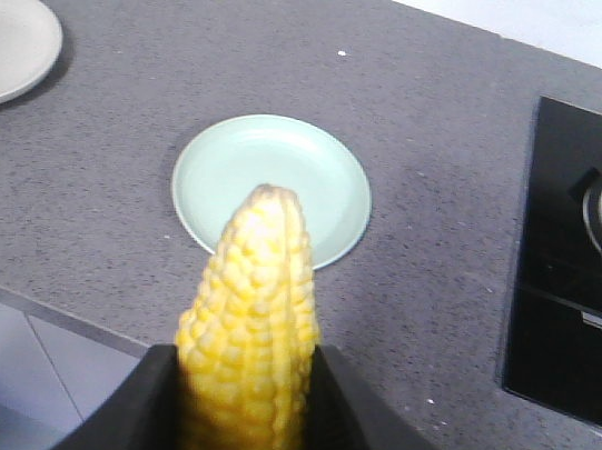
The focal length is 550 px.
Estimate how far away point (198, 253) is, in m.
0.51
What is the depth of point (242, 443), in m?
0.10
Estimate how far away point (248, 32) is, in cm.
70.2
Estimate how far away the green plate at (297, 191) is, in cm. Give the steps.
Physical size ≈ 19.2 cm
Edge pixels: (174, 173), (371, 203)
Apparent size = √((371 - 174)² + (203 - 173)²) = 199 px
Depth = focal length × physical size / apparent size = 550 × 19.2 / 199 = 53.1 cm
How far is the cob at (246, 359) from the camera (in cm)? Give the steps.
Physical size ≈ 2.6 cm
Edge pixels: (179, 359), (309, 359)
Apparent size = 309 - 179 = 130 px
Depth = focal length × physical size / apparent size = 550 × 2.6 / 130 = 11.0 cm
